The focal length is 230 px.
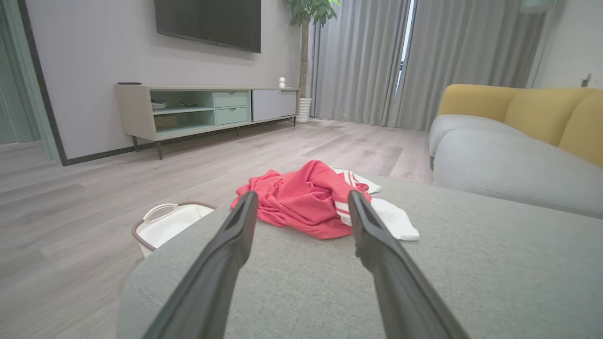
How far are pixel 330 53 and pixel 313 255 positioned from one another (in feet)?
13.506

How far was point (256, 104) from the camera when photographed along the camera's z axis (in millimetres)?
2415

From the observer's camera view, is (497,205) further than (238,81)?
No

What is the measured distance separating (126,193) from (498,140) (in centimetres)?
189.1

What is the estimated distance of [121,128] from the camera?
1716 millimetres

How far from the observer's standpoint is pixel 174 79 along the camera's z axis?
6.462ft

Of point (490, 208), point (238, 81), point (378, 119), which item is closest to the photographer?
point (490, 208)

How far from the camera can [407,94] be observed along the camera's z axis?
3.429m

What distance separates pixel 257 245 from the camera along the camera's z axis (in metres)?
0.300

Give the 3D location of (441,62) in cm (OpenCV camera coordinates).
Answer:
(192.3, -160.9, 311.7)

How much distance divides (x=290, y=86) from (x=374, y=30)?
4.884 ft

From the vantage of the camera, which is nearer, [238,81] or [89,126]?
[89,126]

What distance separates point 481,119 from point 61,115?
3.211m

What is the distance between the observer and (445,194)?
0.445 m

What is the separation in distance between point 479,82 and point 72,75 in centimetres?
418.2

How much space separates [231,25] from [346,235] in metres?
2.607

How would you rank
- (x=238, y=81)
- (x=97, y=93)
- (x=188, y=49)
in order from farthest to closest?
(x=238, y=81)
(x=188, y=49)
(x=97, y=93)

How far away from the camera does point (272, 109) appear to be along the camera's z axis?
2.686 meters

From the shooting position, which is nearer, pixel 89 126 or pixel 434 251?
pixel 434 251

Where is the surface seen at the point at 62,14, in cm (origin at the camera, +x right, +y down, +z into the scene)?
(-142.3, -98.2, 125.9)

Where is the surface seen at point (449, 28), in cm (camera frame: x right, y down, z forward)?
(195.0, -199.8, 295.5)

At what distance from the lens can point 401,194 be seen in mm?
435

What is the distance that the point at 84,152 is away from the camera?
155.1 cm
